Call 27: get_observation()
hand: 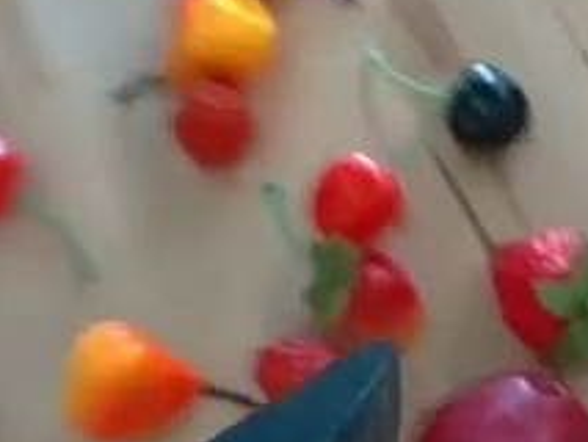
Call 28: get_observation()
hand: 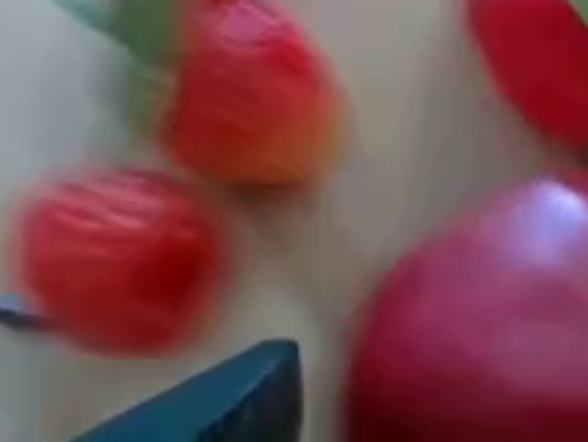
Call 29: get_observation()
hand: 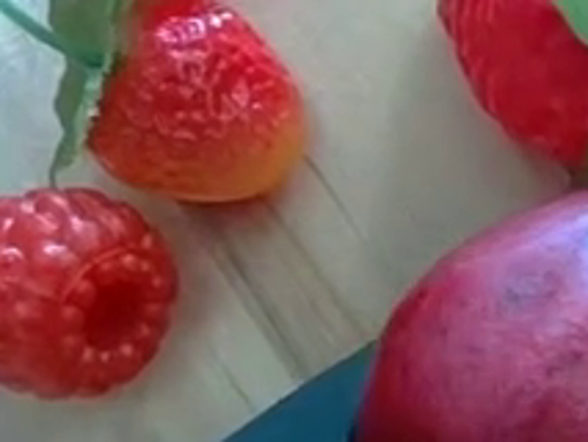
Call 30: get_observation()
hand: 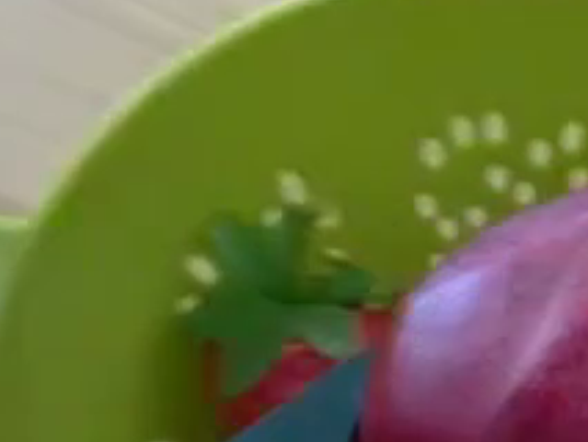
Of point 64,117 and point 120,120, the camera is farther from point 64,117.
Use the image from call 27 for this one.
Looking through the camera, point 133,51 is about 28.8 cm away.
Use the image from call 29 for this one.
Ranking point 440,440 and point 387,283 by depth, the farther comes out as point 387,283.
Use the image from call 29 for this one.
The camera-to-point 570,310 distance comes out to 7.0 cm.
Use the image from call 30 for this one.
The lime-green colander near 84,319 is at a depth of 13.9 cm.
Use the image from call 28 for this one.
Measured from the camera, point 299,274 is 12.8 cm away.
